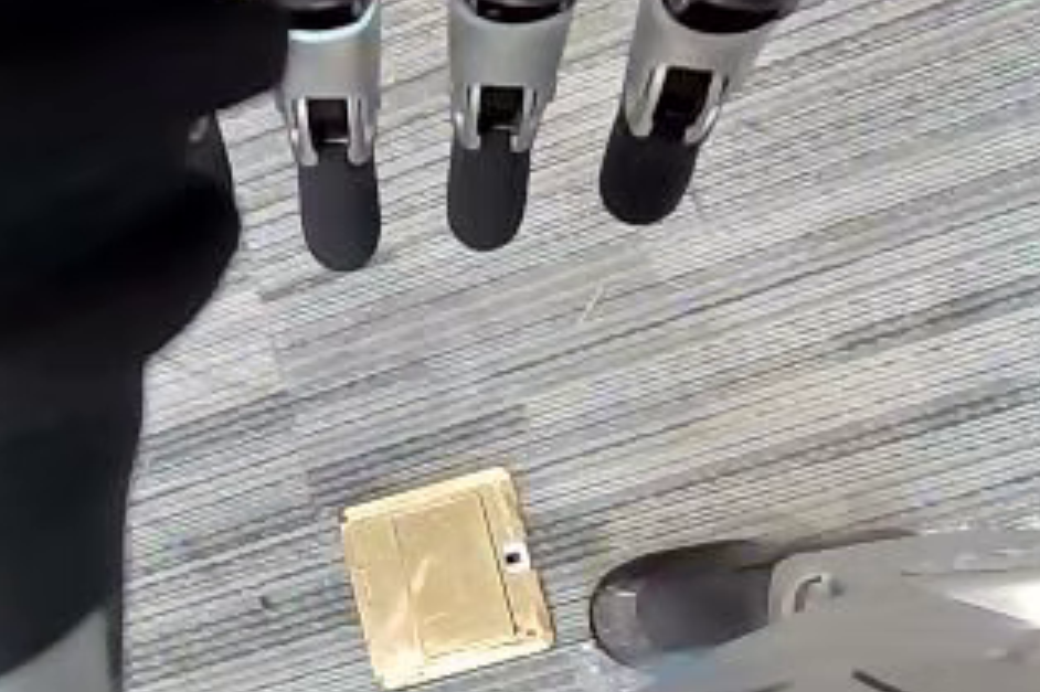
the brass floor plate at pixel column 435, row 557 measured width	11 cm
